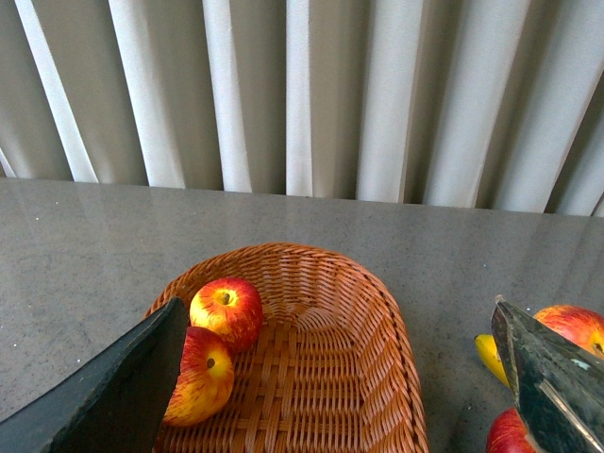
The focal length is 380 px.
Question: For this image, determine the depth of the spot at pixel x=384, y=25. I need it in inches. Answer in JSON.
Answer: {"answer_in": 20.9}

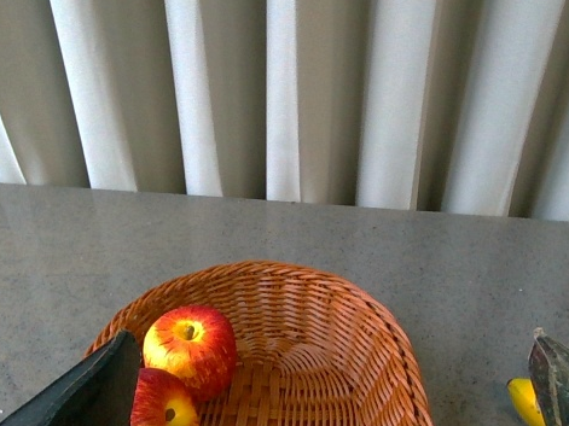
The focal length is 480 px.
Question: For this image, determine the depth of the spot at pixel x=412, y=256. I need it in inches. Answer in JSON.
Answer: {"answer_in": 23.1}

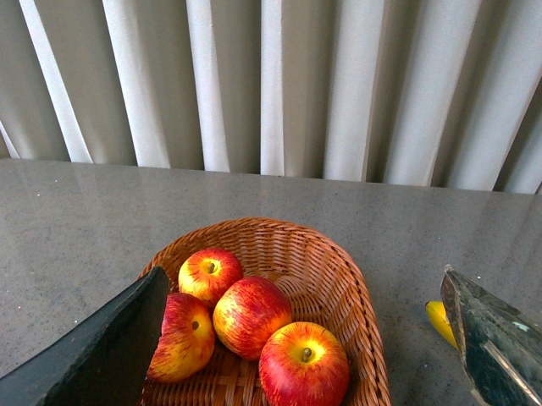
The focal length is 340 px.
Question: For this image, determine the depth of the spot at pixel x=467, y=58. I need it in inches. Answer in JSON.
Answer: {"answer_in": 21.5}

